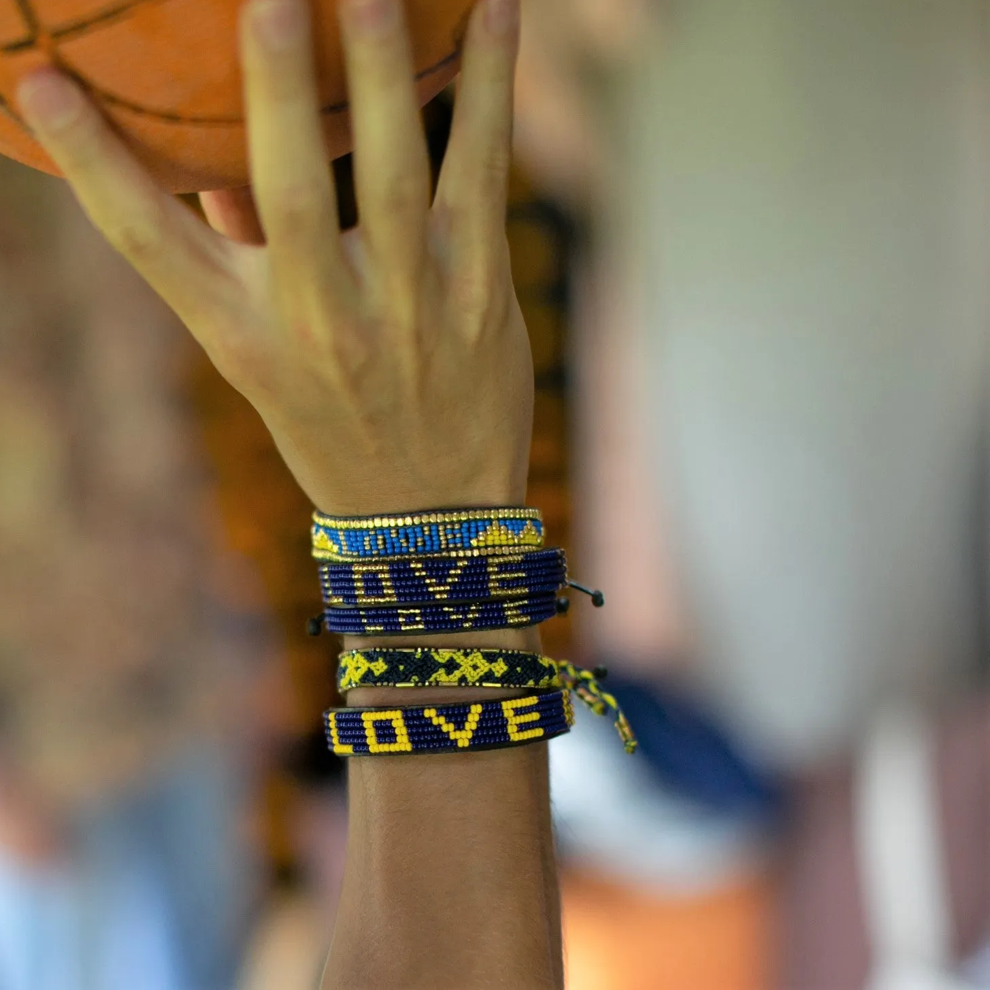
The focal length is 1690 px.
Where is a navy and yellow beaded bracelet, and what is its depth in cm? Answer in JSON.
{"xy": [442, 579], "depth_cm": 42.9}
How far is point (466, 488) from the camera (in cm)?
43.8
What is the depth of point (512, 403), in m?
0.439
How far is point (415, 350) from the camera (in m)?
0.413
